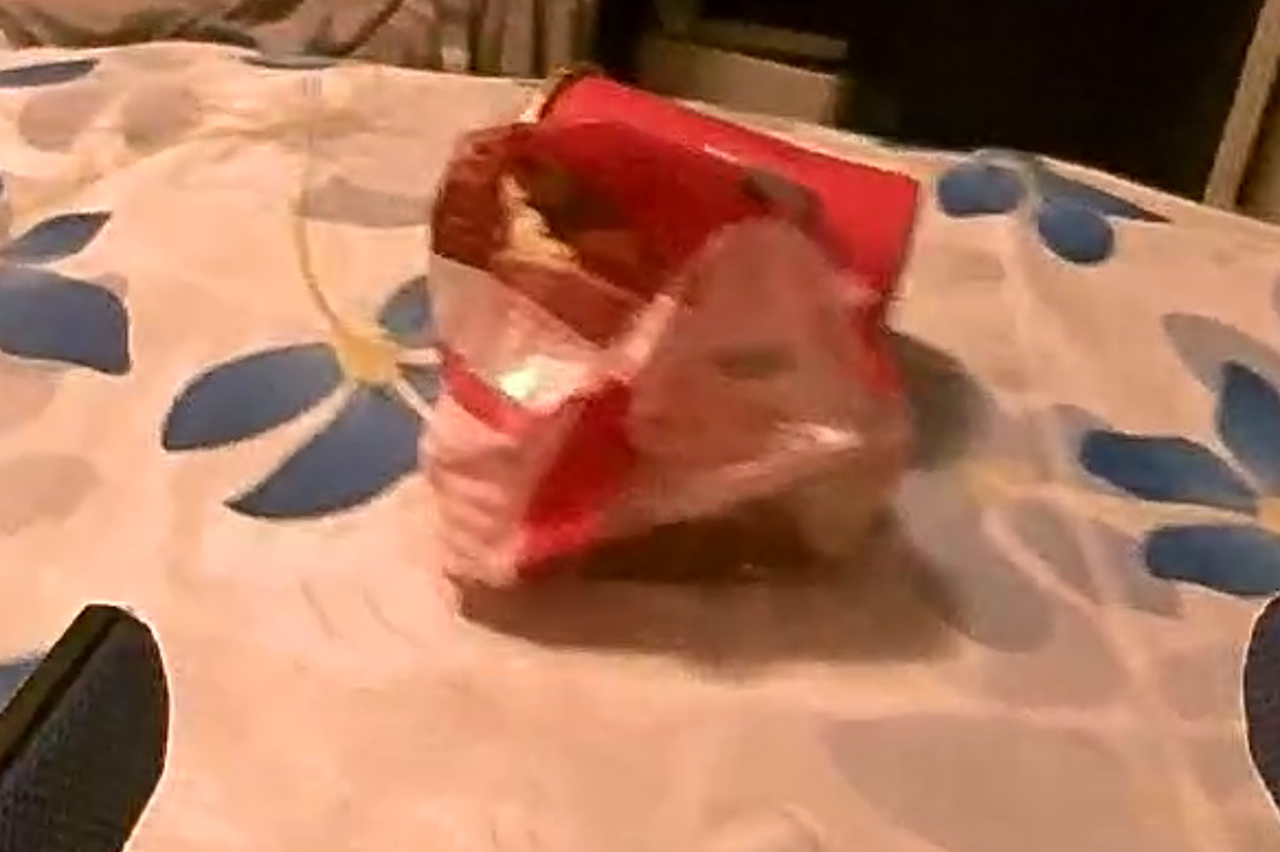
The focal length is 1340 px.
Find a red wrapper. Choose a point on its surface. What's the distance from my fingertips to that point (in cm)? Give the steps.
Where the fingertips would meet: at (704, 593), depth: about 13.1 cm
Red wrapper: at (655, 290), depth: about 21.8 cm
Ahead = object depth - fingertip depth = 21.8 - 13.1 = 8.7 cm
Right of the fingertips: about -0.8 cm
Down from the fingertips: about -2.7 cm
Total distance = sqrt(ahead^2 + right^2 + down^2) = sqrt(8.7^2 + (-0.8)^2 + (-2.7)^2) = 9.1 cm
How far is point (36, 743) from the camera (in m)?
0.084
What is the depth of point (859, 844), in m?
0.185
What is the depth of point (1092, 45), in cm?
152.3
